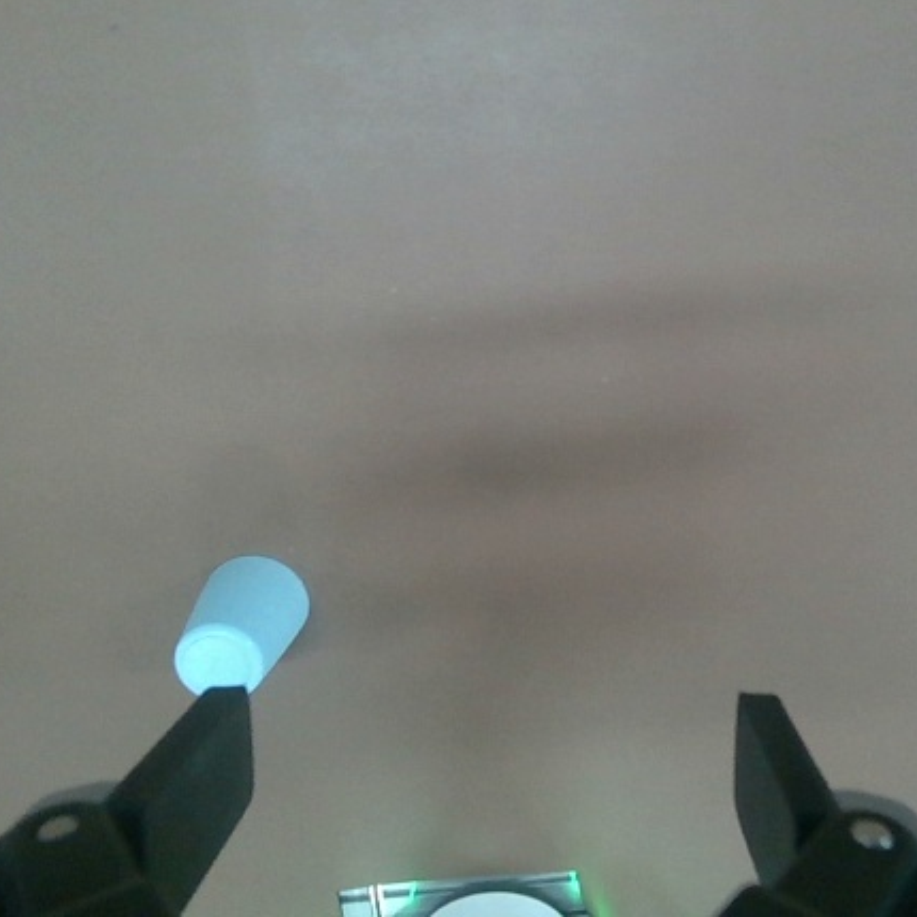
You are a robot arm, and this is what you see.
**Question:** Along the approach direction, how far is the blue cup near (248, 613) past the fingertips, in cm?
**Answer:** approx. 36.3 centimeters

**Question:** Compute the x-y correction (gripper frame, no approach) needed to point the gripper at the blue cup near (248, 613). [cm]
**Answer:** left by 18.6 centimeters, down by 11.6 centimeters

